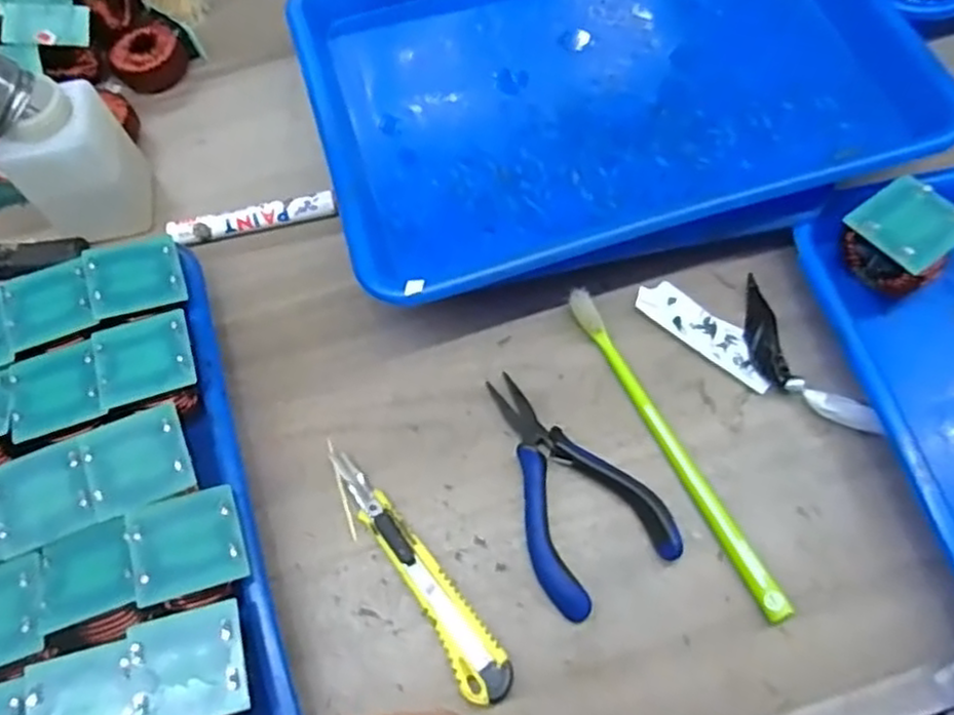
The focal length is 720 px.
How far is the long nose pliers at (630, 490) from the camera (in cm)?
36.4
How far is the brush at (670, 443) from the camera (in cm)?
36.8
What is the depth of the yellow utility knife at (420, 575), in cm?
35.3
